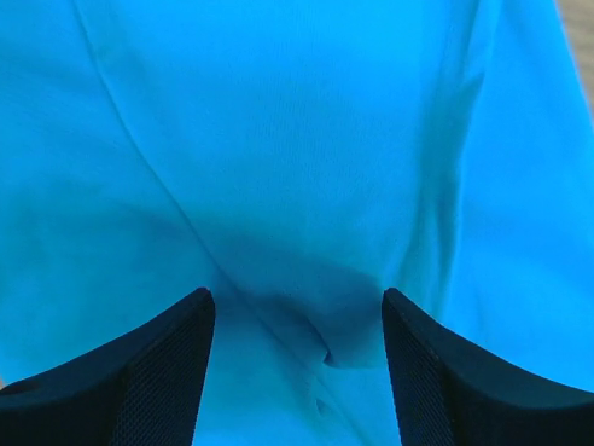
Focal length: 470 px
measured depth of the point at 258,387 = 18 cm
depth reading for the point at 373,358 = 18 cm
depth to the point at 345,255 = 17 cm
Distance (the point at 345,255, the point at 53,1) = 12 cm
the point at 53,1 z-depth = 15 cm
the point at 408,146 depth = 17 cm
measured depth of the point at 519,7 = 17 cm
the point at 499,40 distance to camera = 17 cm
